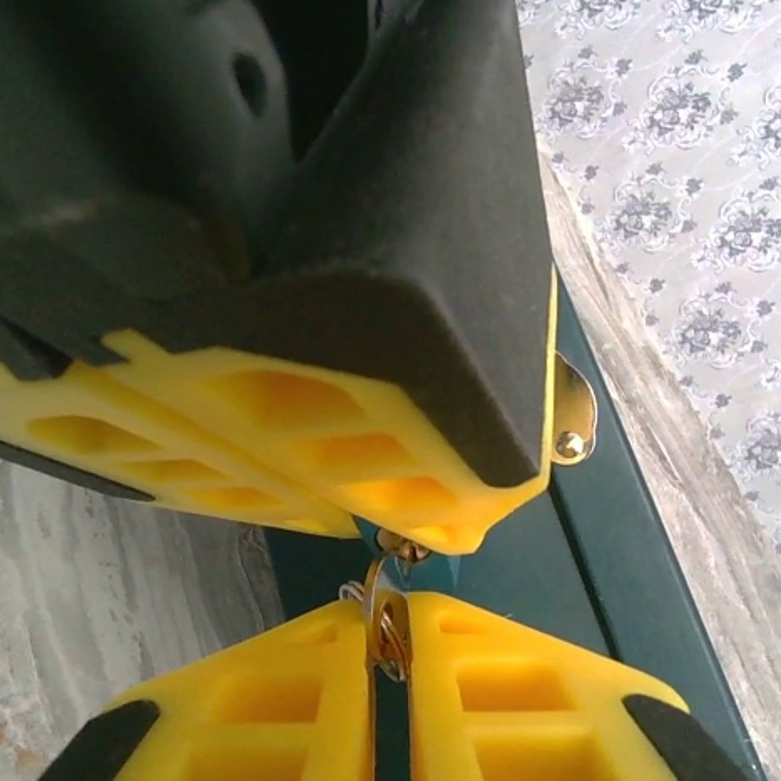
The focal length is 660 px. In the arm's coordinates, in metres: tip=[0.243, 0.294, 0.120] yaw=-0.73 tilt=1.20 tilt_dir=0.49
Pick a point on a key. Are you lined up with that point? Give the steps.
Key: at (380, 611)
Going straight down, the gripper lands at: (100, 719)
Offset right in the image ≈ -0.008 m (measured in the arm's xy plane; from this camera angle, the point appears right of the landing spot)
Offset up in the image ≈ -0.002 m
Image right, in the arm's axes = (cos(yaw), sin(yaw)) = (cos(-0.73), sin(-0.73)) = (0.745, -0.667)
Image up, in the arm's axes = (-sin(yaw), cos(yaw)) = (0.667, 0.745)
Move = offset right * image right + offset up * image up = -0.008 * (0.745, -0.667) + (-0.002) * (0.667, 0.745) = (-0.007, 0.004) m
New position = tip + move = (0.243, 0.294) + (-0.007, 0.004) = (0.236, 0.298) m
Length of the move = sqrt((-0.007)^2 + 0.004^2) = 0.008 m
Lined up (within 0.02 m)? 0.008 < 0.02, so yes
